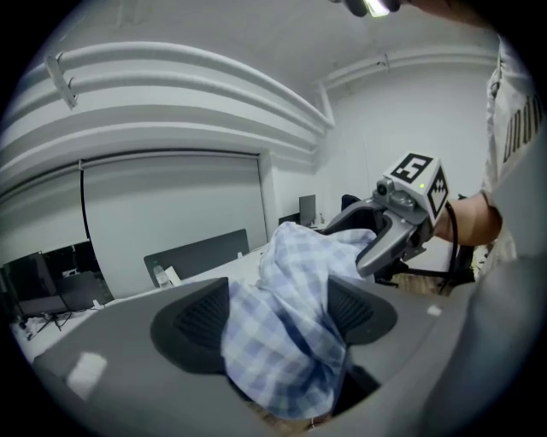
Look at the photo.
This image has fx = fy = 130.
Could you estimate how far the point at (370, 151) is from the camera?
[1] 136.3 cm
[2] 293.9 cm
1

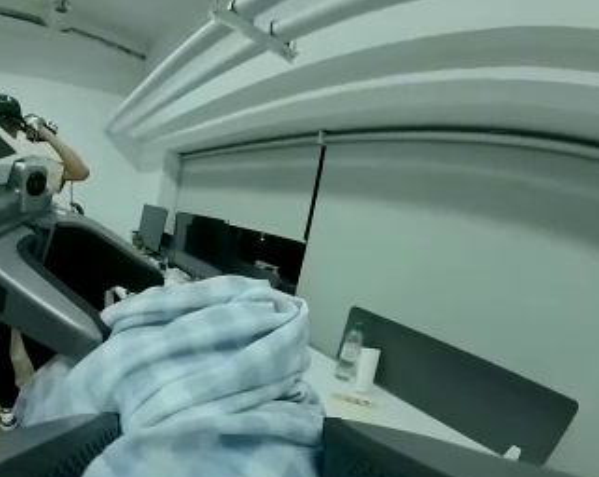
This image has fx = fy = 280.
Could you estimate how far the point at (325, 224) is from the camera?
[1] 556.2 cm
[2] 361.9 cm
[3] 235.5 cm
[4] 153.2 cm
4

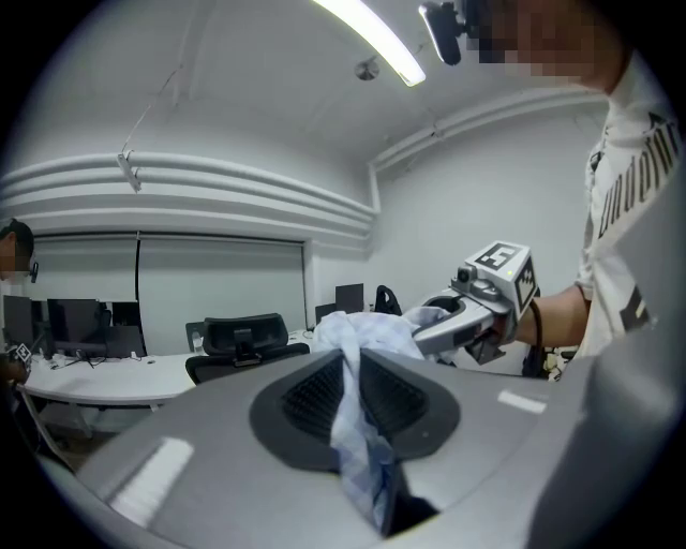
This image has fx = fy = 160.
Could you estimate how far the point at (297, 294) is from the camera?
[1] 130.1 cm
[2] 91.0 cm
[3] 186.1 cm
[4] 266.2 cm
3

